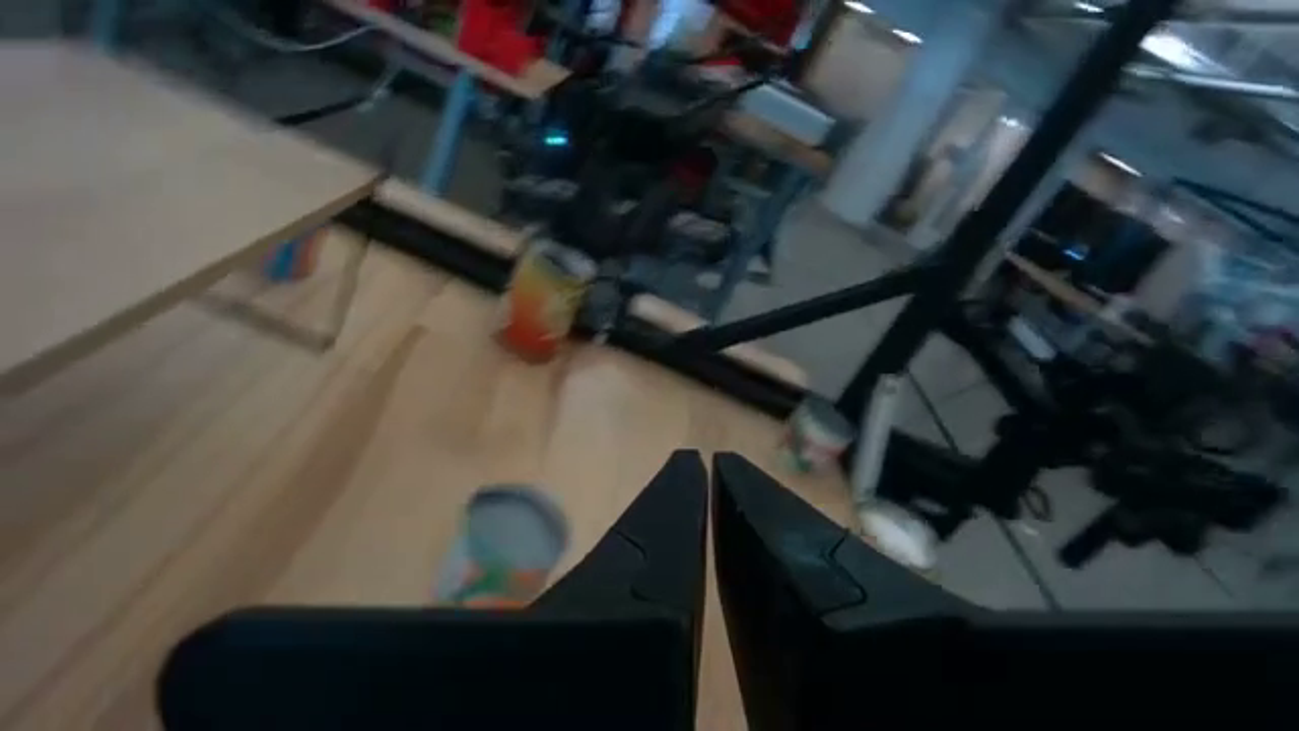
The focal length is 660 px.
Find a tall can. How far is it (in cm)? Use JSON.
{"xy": [553, 275], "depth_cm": 60.7}
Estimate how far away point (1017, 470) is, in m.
0.853
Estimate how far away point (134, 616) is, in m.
0.300
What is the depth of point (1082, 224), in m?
3.924
